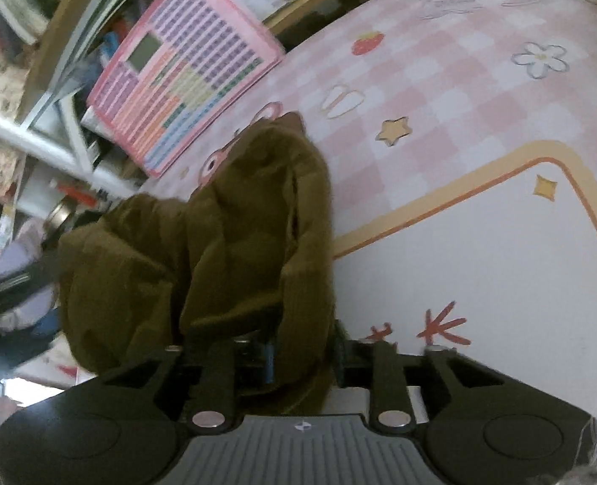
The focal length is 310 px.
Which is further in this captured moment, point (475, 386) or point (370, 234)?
point (370, 234)

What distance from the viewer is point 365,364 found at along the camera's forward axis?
3.35 inches

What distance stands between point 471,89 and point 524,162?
2.75 inches

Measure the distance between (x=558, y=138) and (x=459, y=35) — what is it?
0.133 meters

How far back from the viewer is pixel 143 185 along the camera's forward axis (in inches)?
22.73

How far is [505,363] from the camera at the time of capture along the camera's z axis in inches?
4.27

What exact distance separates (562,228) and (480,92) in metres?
0.107

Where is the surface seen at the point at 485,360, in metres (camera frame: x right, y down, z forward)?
(0.083, 0.052, 0.115)

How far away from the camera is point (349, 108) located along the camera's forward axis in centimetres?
24.3

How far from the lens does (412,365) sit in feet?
0.267

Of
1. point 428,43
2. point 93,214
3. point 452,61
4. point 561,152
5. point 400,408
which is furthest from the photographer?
point 93,214

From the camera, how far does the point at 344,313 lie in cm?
17.5

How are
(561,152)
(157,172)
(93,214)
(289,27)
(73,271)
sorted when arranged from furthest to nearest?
(93,214), (157,172), (289,27), (73,271), (561,152)

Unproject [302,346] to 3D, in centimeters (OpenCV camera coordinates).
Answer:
(0.2, 4.0, 11.6)

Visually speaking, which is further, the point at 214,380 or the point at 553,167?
the point at 553,167

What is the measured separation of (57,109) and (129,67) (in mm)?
188

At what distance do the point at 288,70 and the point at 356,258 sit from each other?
0.280m

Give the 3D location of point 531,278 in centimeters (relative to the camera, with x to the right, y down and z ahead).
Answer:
(10.6, 1.5, 11.4)

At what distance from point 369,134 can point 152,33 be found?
38.9 cm

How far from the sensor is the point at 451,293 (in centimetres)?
13.9

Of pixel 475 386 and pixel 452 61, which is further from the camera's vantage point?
pixel 452 61

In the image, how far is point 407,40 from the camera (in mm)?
229

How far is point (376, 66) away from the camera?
0.242 meters
